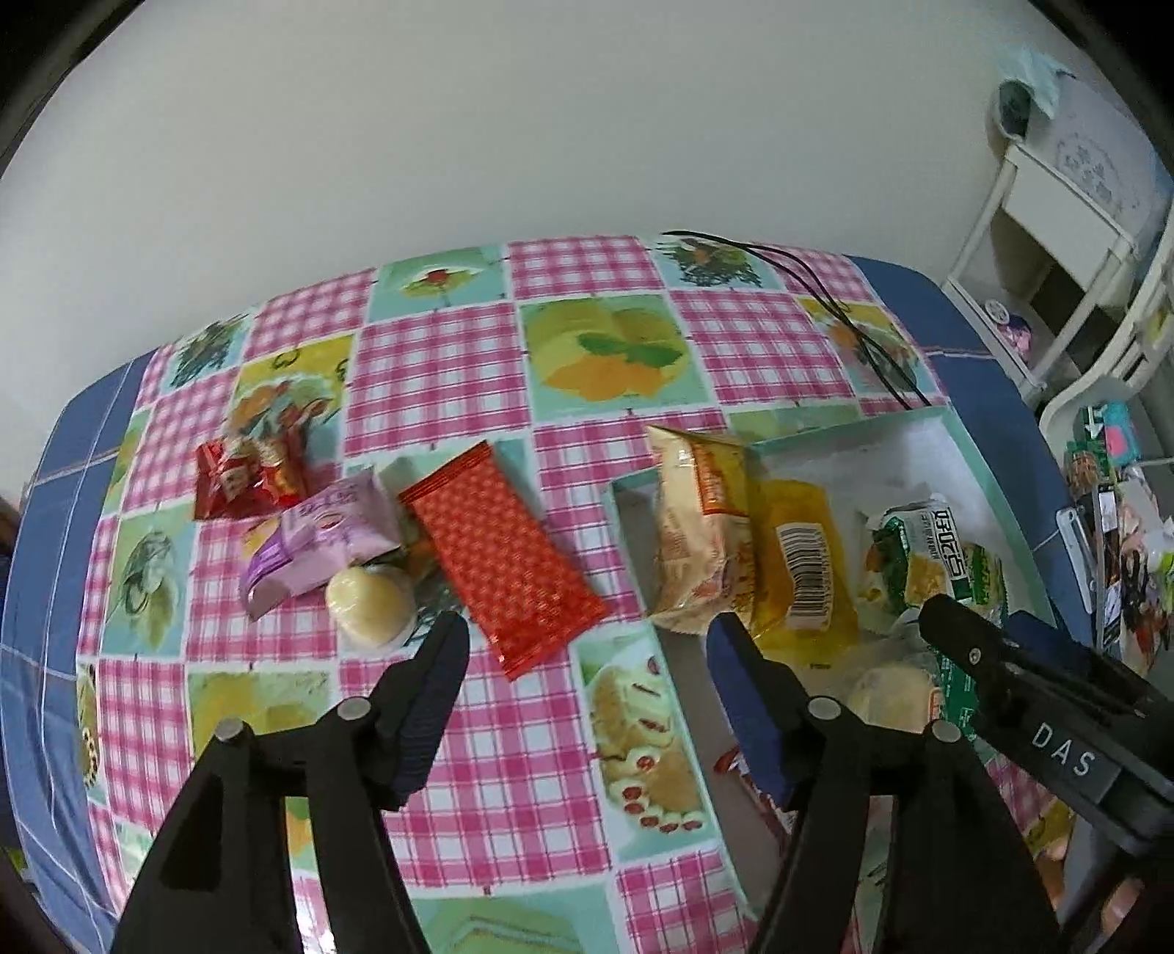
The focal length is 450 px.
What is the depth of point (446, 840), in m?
0.163
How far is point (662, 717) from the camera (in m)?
0.198
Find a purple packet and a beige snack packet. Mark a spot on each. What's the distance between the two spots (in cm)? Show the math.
Purple packet: at (344, 525), depth ≈ 19.9 cm
Beige snack packet: at (703, 511), depth ≈ 18.4 cm
Difference in the image plane ≈ 16.7 cm
Depth difference = 19.9 − 18.4 = 1.5 cm
Straight-line distance = √(difference in the image plane² + depth difference²) = √(16.7² + 1.5²) = 16.8 cm
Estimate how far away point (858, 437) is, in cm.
26.1
